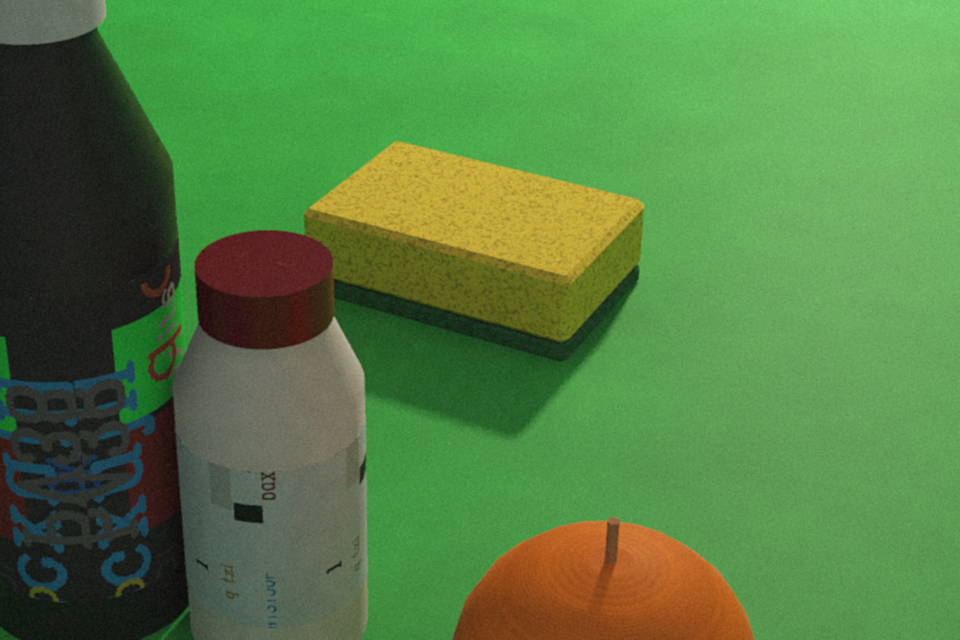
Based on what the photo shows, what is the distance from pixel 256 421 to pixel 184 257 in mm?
218

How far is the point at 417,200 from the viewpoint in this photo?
586mm

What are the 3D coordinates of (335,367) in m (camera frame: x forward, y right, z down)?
(0.411, -0.032, 0.010)

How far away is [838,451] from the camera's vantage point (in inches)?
20.61

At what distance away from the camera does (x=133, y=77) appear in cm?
73.5

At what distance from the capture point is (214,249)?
41.1 cm

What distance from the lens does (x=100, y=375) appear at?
0.409 m

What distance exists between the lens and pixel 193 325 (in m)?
0.575

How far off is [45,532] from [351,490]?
71mm

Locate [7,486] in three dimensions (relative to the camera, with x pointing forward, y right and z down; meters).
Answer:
(0.424, -0.107, 0.038)

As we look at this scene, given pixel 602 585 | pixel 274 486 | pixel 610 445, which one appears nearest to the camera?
pixel 602 585

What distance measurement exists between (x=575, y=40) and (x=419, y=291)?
238mm

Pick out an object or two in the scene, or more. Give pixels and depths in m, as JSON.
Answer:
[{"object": "bottle", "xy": [271, 447], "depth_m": 0.406}]

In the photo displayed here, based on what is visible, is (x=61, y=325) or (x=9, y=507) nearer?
(x=61, y=325)

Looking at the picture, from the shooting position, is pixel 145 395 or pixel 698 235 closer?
pixel 145 395

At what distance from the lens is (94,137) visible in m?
0.390

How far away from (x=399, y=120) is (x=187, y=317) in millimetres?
159

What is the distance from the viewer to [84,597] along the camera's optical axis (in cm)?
43.7
